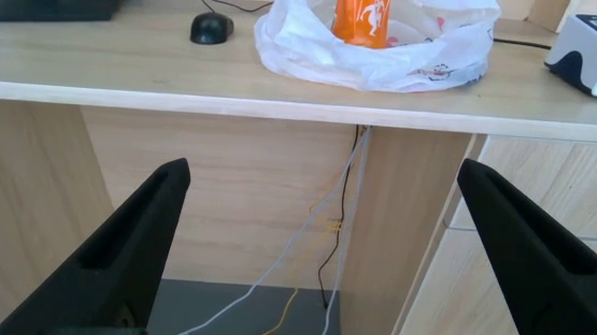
Guess how far point x=296, y=79 is from the lens.
[A] 67.5 centimeters
[B] 39.2 centimeters
[C] 116.1 centimeters
[D] 22.8 centimeters
[B]
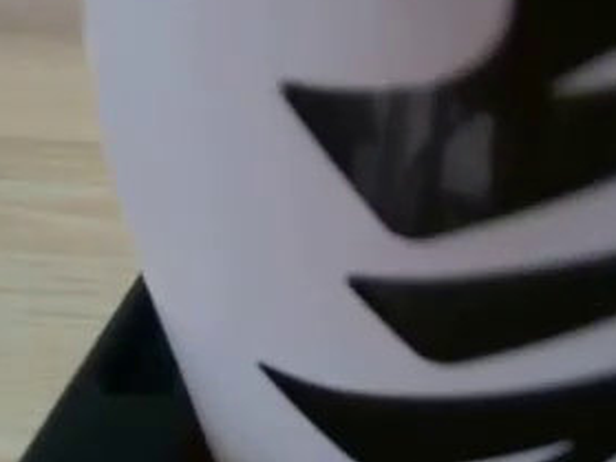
Guess how far point x=447, y=312 is from the lens.
[A] 3.2 centimeters
[B] 5.3 centimeters
[C] 15.0 centimeters
[D] 9.0 centimeters
[B]
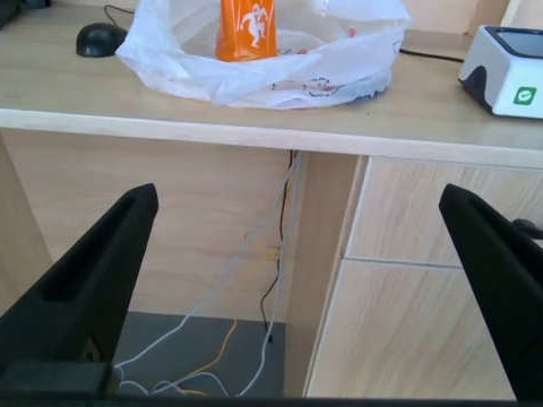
Guess how far point x=220, y=338 is from the lens.
[A] 77.2 centimeters
[B] 113.1 centimeters
[B]
